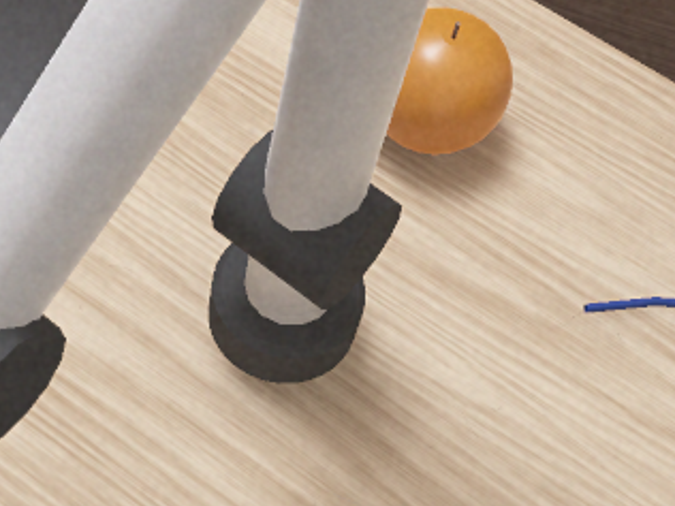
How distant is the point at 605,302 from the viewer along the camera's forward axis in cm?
69.9

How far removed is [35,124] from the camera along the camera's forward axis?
405 millimetres

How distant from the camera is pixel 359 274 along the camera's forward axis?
1.976 ft

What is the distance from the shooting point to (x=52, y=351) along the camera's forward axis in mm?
464

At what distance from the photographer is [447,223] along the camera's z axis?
28.15 inches

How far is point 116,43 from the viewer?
0.387 metres

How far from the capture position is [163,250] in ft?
2.233

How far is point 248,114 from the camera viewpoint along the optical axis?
2.405 feet
